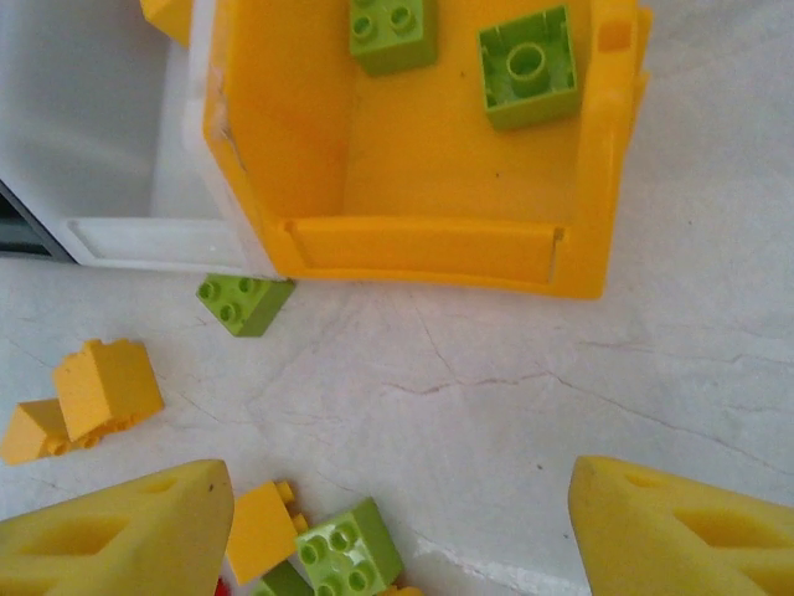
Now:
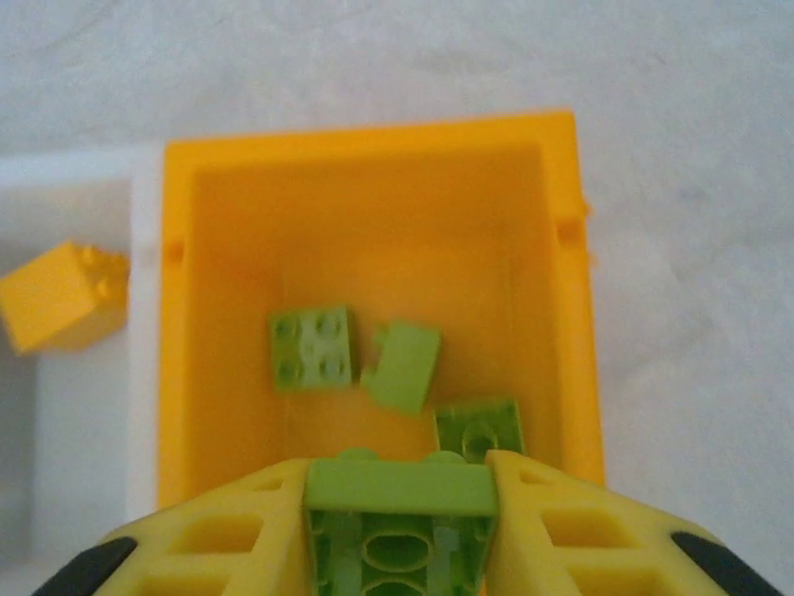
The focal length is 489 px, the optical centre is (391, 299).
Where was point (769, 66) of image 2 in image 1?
out of view
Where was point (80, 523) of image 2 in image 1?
[186, 197]
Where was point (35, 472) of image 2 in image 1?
[158, 157]
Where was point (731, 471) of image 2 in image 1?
out of view
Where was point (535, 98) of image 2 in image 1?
out of view
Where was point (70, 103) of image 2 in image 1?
out of view
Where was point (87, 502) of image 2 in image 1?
[192, 180]
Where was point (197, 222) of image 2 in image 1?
out of view
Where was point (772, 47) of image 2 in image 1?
out of view
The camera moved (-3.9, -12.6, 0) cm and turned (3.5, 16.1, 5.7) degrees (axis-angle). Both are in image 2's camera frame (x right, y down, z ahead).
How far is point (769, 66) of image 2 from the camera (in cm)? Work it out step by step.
In image 1: out of view, so can't triangulate
Depth by eye ≈ 20.3 cm
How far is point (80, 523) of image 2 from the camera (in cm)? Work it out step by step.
In image 1: (186, 197)
Lens distortion: small
With the camera's turn undone = (186, 197) rotated by (-3.5, -16.1, -5.7) degrees = (-9, 244)
Disparity in y = 244 − 523 = -279 px
Pixels from centre = 244 − 299 = -55 px
Depth = (focal length × move down − pixels from centre × move ahead) ÷ disparity = (489 × (-12.6) − (-55) × 0) ÷ (-279) = (-6161.4 − 0) ÷ (-279) = -6161.4 ÷ (-279) = 22.1 cm
